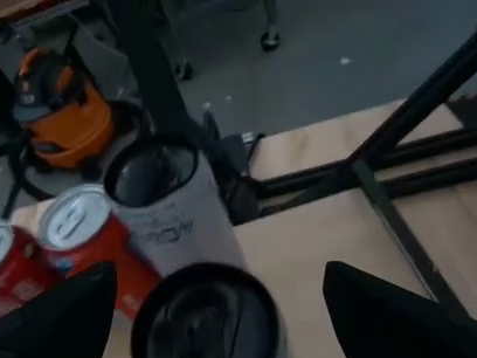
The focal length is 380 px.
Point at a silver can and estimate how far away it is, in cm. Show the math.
Location: (164, 205)
Edges: (129, 228), (217, 193)
Apparent size = sqrt((217 - 129)**2 + (228 - 193)**2) = 95 px
Real size ~ 5.0 cm
Depth = focal length * real size / apparent size = 380 * 5.0 / 95 = 20.0 cm
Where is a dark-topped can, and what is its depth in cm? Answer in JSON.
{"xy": [205, 341], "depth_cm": 13.8}
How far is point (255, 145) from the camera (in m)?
0.630
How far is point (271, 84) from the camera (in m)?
2.233
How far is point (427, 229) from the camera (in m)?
0.445
